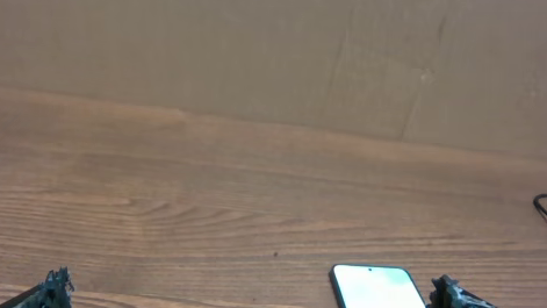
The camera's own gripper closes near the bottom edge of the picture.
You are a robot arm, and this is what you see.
What about the phone, within 0.1 m of the jaw tips? True or false? false
